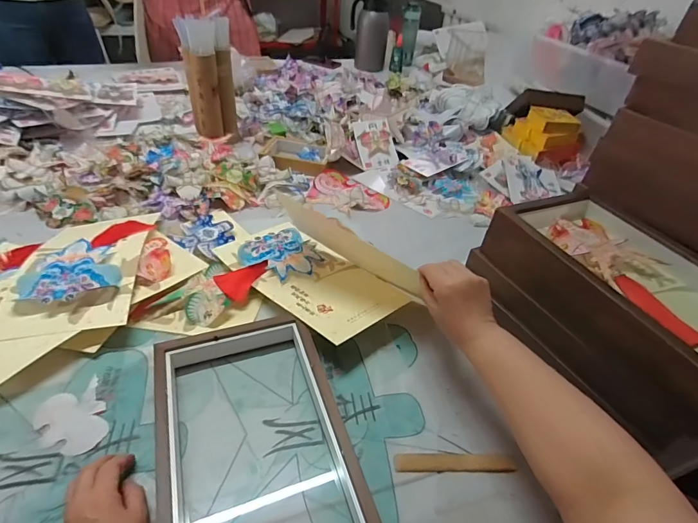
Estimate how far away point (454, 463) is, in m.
0.469
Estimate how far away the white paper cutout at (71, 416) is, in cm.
48.2
